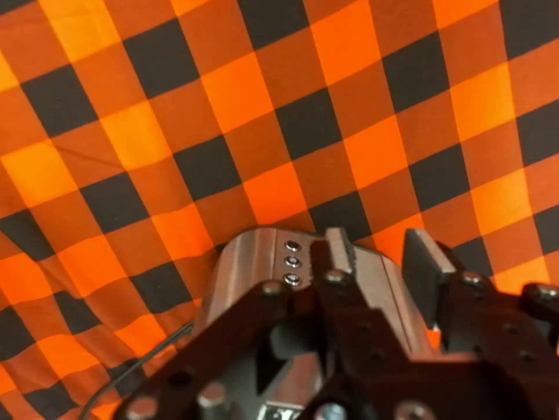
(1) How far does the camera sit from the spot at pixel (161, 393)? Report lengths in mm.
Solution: around 87 millimetres
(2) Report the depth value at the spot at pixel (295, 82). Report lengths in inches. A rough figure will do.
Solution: around 12 inches
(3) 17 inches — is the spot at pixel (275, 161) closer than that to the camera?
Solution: yes
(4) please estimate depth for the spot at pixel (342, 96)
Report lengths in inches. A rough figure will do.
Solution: around 12 inches
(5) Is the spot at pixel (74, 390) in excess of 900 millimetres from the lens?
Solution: no
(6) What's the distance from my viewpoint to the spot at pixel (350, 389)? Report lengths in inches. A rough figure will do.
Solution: around 3 inches
